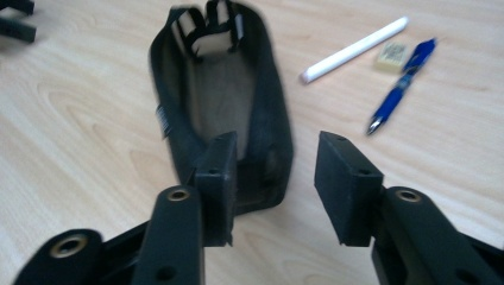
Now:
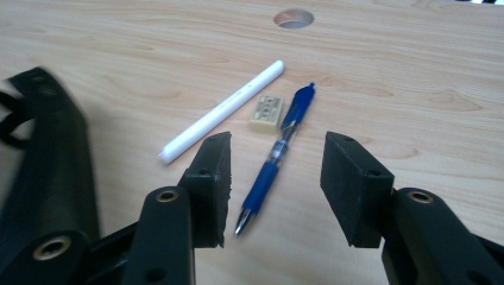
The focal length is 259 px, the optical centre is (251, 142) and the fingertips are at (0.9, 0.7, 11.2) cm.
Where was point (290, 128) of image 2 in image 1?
[413, 70]
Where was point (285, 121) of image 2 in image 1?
[409, 64]
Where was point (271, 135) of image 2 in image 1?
[394, 74]
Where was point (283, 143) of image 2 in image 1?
[407, 79]
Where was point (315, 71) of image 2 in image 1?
[433, 32]
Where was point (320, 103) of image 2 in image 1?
[437, 57]
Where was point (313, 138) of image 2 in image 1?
[432, 81]
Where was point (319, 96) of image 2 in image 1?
[437, 51]
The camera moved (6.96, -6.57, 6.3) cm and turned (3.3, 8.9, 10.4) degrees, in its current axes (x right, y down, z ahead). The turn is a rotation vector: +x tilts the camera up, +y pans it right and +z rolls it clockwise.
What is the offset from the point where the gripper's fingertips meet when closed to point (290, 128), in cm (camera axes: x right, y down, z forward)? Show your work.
Same point in image 1: (413, 70)
Lens distortion: small
Without the rotation = (413, 70) rotated by (-3.3, -8.9, -10.4) degrees = (347, 68)
Parallax in y = 68 - 128 = -60 px
Pixels from centre = 68 - 142 = -74 px
Depth = (focal length * move down - pixels from centre * move ahead) / parallax = (259 * (-6.57) - (-74) * 6.3) / (-60) = (-1701.63 - (-466.2)) / (-60) = -1235.43 / (-60) = 20.6 cm
Right of the camera = (x - centre x) * depth / focal length = (290 - 251) * 20.6 / 259 = 3.1 cm
Down from the camera = (y - centre y) * depth / focal length = (128 - 142) * 20.6 / 259 = -1.1 cm
From the fingertips = (right, down, depth) - fingertips = (3.1, -1.1, 20.6) - (0.9, 0.7, 11.2) = (2.2, -1.8, 9.4) cm
Would closing now pinch that exact spot? no
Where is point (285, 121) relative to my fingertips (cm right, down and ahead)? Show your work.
Same point in image 1: (409, 64)
Lens distortion: small
Without the rotation = (409, 64) rotated by (-3.3, -8.9, -10.4) degrees = (343, 64)
Parallax in x = 343 - 285 = 58 px
Pixels from centre = 343 - 251 = 92 px
Depth = (focal length * move right - pixels from centre * move ahead) / parallax = (259 * 6.96 - 92 * 6.3) / 58 = (1802.64 - 579.6) / 58 = 1223.04 / 58 = 21.1 cm
Right of the camera = (x - centre x) * depth / focal length = (285 - 251) * 21.1 / 259 = 2.8 cm
Down from the camera = (y - centre y) * depth / focal length = (121 - 142) * 21.1 / 259 = -1.7 cm
From the fingertips = (right, down, depth) - fingertips = (2.8, -1.7, 21.1) - (0.9, 0.7, 11.2) = (1.9, -2.4, 9.9) cm
Would closing now pinch that exact spot? no
